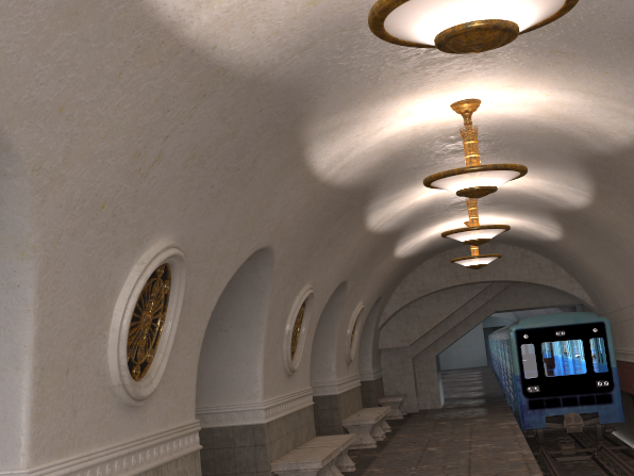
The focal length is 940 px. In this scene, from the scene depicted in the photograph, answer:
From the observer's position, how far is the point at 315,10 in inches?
231

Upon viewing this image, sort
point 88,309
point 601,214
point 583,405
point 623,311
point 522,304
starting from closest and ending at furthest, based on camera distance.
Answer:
point 88,309
point 601,214
point 623,311
point 583,405
point 522,304

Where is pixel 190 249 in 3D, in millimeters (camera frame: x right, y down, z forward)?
(-1014, 92, 7573)

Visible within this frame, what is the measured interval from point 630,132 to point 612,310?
11812 mm

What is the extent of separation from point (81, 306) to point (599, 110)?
551 cm

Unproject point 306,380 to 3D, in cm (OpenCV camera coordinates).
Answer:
(-15, 210, 1413)

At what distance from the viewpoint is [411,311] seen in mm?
24389

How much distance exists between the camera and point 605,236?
15.5m

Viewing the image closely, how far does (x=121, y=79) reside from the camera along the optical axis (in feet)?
16.2

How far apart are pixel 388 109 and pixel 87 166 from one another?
4.15m

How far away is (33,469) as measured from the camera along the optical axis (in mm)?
5341

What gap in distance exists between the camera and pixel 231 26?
5406 millimetres

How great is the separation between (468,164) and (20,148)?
5.53 metres

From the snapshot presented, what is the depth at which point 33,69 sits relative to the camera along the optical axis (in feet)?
13.8

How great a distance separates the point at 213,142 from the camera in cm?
666

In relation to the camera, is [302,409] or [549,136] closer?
[549,136]

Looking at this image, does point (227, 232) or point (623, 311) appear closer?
point (227, 232)

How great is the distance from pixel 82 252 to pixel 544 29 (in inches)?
150

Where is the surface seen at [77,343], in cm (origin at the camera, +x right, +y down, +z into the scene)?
(-150, 66, 591)

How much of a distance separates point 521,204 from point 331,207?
6.08 metres

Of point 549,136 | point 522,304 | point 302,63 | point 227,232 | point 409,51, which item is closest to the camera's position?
point 302,63

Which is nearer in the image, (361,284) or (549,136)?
(549,136)

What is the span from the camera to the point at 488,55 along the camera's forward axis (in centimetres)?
780
